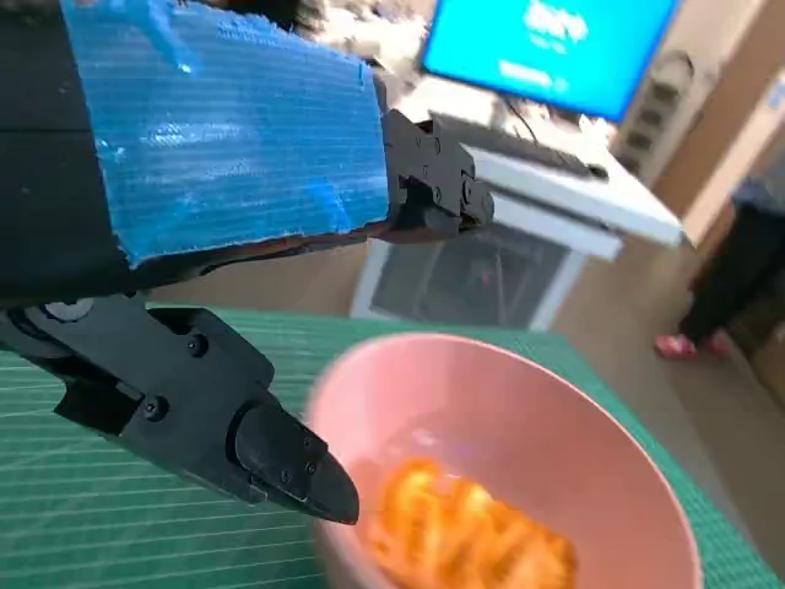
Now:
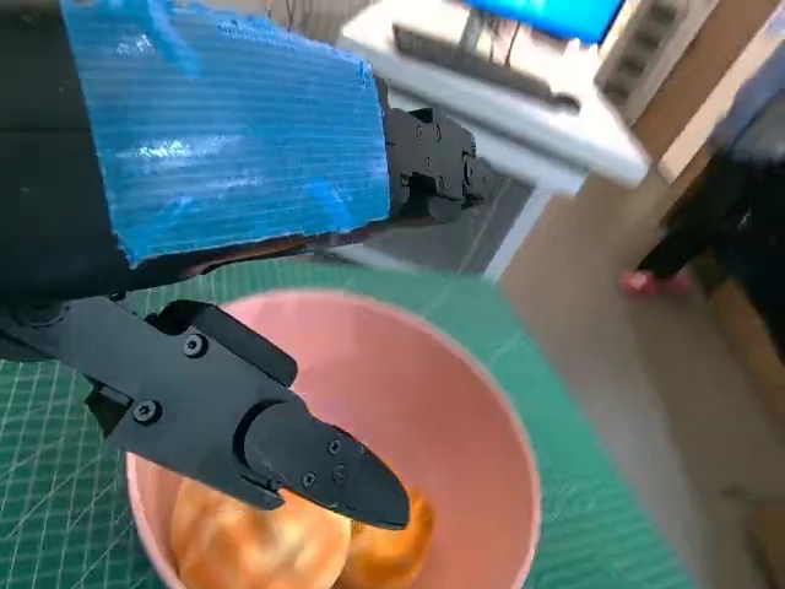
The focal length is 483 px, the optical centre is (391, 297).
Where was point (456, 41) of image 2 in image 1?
[486, 123]
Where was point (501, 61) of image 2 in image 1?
[528, 140]
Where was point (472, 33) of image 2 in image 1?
[498, 117]
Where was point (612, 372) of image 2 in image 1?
[661, 438]
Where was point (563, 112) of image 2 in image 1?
[593, 181]
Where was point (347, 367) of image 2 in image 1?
[453, 404]
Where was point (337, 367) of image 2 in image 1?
[444, 404]
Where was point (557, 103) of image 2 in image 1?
[586, 174]
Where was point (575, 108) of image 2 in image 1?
[603, 177]
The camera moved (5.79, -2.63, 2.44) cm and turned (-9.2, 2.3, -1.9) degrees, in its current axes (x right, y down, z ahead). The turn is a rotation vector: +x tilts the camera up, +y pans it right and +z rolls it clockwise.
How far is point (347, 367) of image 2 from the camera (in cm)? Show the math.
In image 1: (453, 404)
Lens distortion: small
Corrected for the turn = (453, 404) rotated by (9.2, -2.3, 1.9) degrees = (430, 326)
Disparity in x = 430 - 347 = 83 px
Pixels from centre = 430 - 391 = 39 px
Depth = (focal length × move right - pixels from centre × move ahead) / disparity = (483 × 5.79 - 39 × 2.44) / 83 = (2796.57 - 95.16) / 83 = 2701.41 / 83 = 32.5 cm
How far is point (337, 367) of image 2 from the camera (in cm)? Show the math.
In image 1: (444, 404)
Lens distortion: small
Corrected for the turn = (444, 404) rotated by (9.2, -2.3, 1.9) degrees = (421, 326)
Disparity in x = 421 - 337 = 84 px
Pixels from centre = 421 - 391 = 30 px
Depth = (focal length × move right - pixels from centre × move ahead) / disparity = (483 × 5.79 - 30 × 2.44) / 84 = (2796.57 - 73.2) / 84 = 2723.37 / 84 = 32.4 cm
